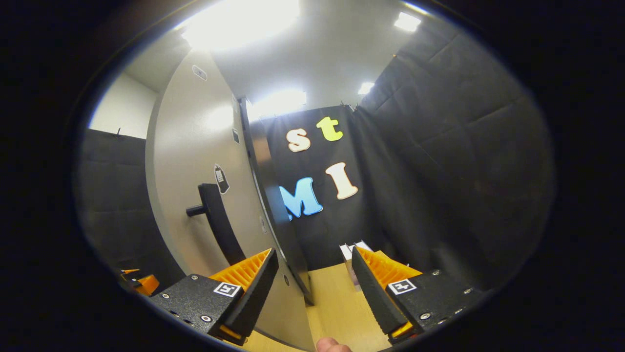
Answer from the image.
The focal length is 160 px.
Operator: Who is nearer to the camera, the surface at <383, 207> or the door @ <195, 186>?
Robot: The door @ <195, 186>
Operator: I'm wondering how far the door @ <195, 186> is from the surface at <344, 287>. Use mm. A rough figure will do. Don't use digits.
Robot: Six hundred ninety-nine millimetres
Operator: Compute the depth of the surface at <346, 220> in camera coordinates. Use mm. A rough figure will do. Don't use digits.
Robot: Nine hundred forty-five millimetres
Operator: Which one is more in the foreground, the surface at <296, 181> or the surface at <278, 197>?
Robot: The surface at <278, 197>
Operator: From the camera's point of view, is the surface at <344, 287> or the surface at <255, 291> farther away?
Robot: The surface at <344, 287>
